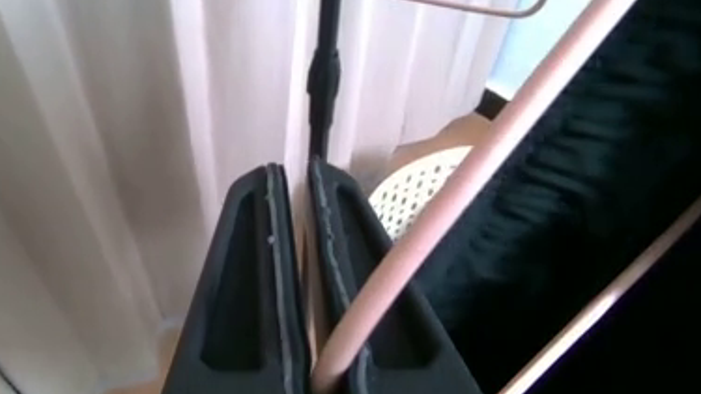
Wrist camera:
> Looking at this photo, is pixel [376, 77] or pixel [4, 254] farther from where the picture was taken? Tell me briefly.
Of the pair pixel [376, 77] and pixel [4, 254], the one farther out is pixel [376, 77].
> Pixel [361, 58] closer than 200 cm to the lens?
Yes
> Which would the camera see as farther away: pixel [27, 383] or pixel [86, 374]? Tell me briefly.
Of pixel [27, 383] and pixel [86, 374], the one sitting further away is pixel [86, 374].
> What depth would a depth sensor at the camera report for pixel [249, 159] (cm)? Tell me briefly.
The camera is separated from pixel [249, 159] by 113.7 cm.
> What is the true 3D distance from pixel [27, 383] to pixel [4, 254] (cm)? Tell me briefly.
Measured in 3D, the distance from pixel [27, 383] to pixel [4, 254] is 26.2 cm.
